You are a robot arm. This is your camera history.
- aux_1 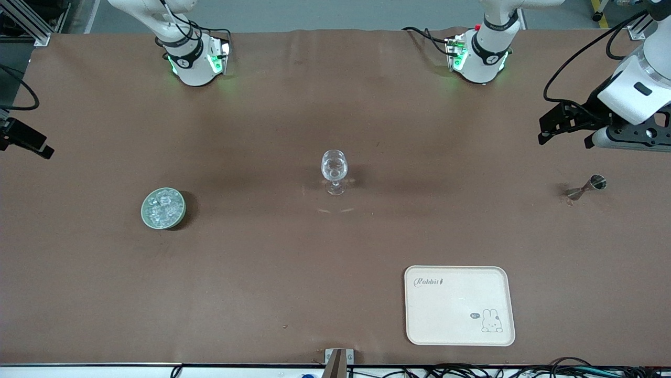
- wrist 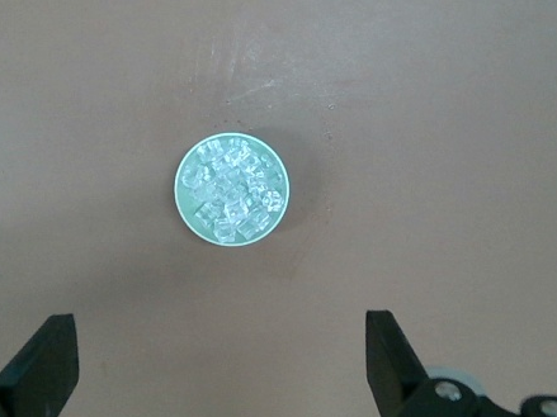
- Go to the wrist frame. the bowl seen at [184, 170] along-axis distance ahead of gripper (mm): 414
